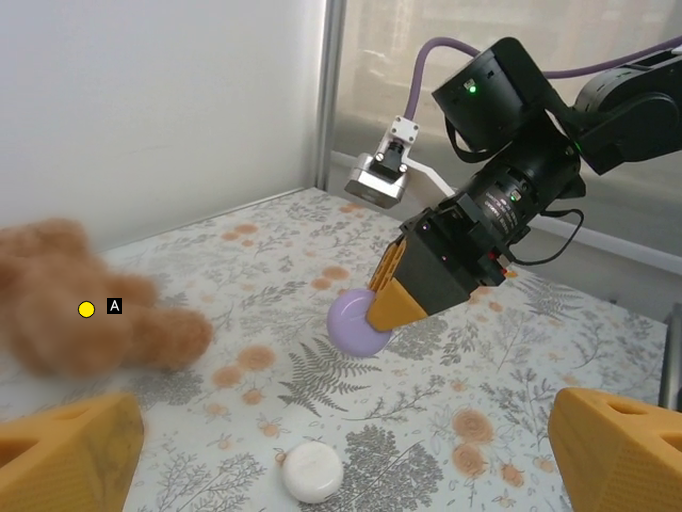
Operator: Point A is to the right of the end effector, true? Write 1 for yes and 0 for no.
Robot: 0
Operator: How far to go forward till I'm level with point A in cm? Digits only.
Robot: 21.7
